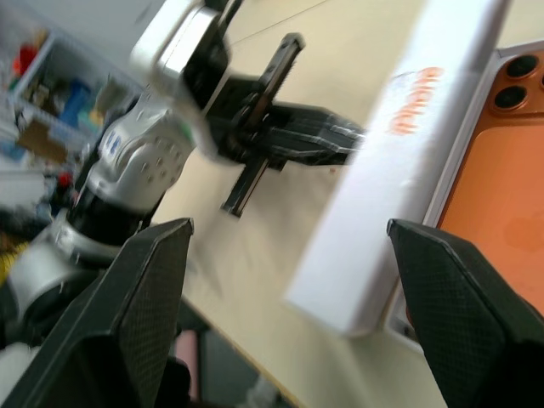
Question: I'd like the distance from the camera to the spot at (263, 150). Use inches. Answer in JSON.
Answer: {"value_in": 7.8}

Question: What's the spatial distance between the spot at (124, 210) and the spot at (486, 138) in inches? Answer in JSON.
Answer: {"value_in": 9.7}

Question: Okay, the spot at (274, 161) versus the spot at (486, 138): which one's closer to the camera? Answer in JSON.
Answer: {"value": "spot at (486, 138)"}

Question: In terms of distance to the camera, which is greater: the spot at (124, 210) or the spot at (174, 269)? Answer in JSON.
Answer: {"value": "spot at (124, 210)"}

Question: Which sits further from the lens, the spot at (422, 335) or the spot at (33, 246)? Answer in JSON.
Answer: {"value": "spot at (33, 246)"}

